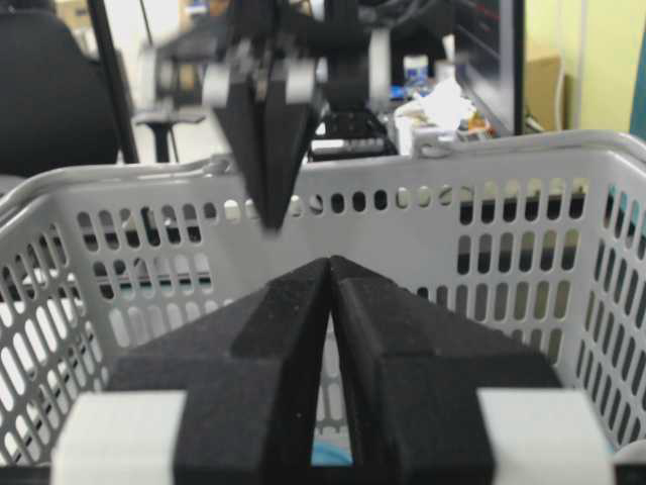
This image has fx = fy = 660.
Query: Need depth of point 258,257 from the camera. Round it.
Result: 41 cm or so.
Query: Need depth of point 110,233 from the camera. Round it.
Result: 40 cm or so.
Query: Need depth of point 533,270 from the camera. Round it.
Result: 41 cm or so.
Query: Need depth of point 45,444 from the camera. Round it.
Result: 34 cm or so.
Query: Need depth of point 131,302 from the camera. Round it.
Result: 42 cm or so.
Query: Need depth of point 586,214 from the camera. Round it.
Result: 39 cm or so.
